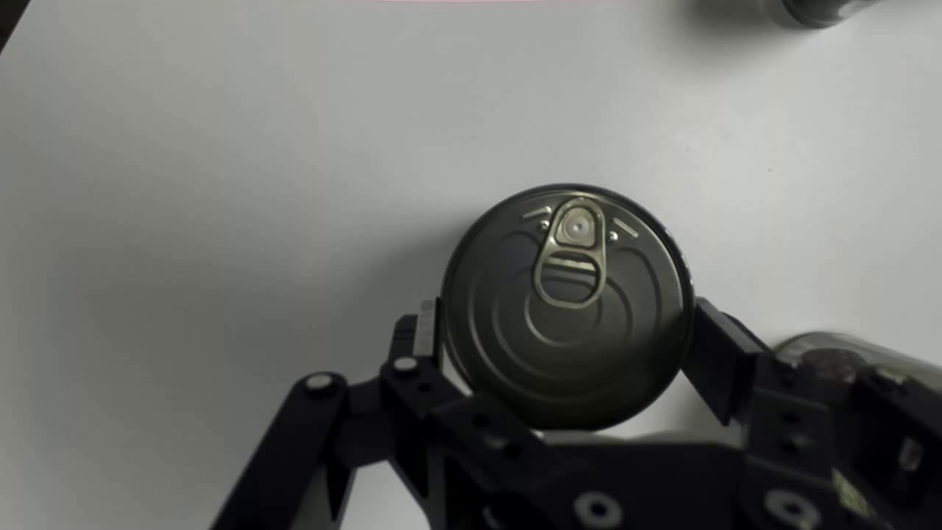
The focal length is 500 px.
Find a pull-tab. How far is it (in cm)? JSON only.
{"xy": [574, 245], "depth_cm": 14.7}
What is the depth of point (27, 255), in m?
0.283
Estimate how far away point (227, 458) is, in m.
0.288
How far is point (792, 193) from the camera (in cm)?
25.8
